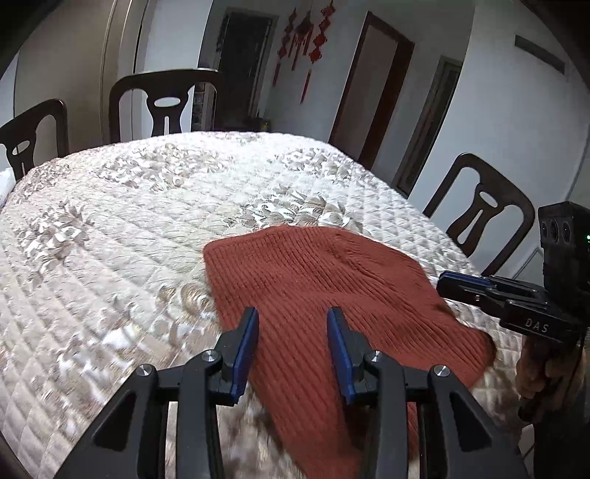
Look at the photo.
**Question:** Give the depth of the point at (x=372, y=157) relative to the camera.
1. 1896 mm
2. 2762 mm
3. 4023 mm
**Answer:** 2.

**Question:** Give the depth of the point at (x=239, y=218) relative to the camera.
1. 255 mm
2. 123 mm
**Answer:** 1.

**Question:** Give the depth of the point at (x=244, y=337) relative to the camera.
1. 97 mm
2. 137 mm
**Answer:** 1.

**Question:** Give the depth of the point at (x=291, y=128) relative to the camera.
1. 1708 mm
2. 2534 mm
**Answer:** 2.

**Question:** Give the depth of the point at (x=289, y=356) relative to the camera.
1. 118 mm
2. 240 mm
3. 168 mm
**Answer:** 1.

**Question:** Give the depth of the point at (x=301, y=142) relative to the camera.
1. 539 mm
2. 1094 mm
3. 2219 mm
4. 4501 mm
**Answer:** 1.

